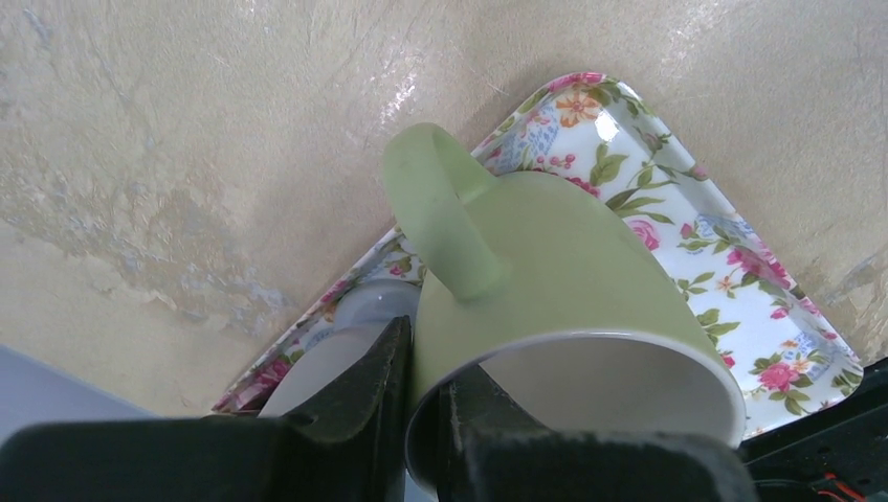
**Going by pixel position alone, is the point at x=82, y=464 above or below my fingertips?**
below

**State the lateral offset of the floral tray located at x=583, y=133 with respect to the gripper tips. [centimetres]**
right by 5.8 centimetres

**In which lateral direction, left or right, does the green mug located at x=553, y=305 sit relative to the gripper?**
right

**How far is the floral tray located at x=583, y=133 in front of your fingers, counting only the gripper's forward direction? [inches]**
2.5 inches

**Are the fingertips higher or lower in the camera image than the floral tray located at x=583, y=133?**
lower

